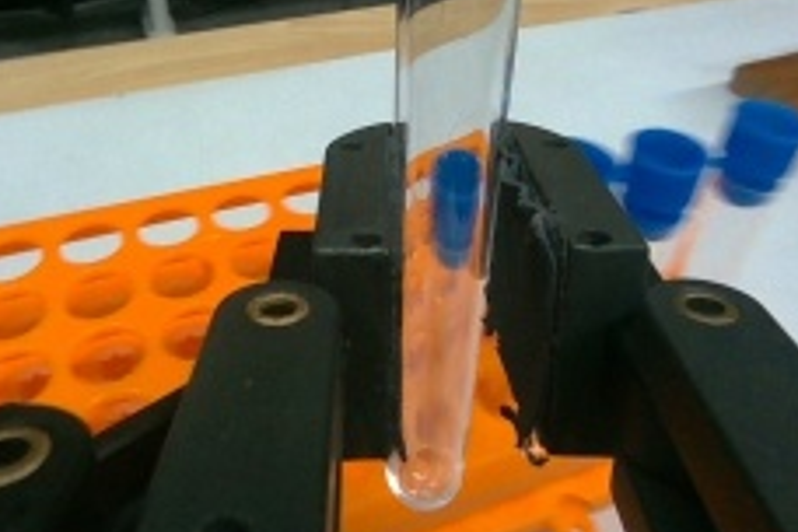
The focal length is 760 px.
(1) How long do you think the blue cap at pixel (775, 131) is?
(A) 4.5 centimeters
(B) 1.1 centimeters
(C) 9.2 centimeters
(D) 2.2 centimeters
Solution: (D)
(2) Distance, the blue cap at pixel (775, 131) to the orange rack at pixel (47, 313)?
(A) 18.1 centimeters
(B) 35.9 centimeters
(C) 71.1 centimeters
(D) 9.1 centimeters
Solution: (A)
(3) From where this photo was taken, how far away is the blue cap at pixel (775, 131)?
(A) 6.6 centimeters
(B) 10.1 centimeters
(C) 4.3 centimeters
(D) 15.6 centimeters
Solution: (D)
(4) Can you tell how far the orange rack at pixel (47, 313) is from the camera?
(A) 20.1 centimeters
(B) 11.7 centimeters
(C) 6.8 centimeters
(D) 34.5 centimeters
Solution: (A)
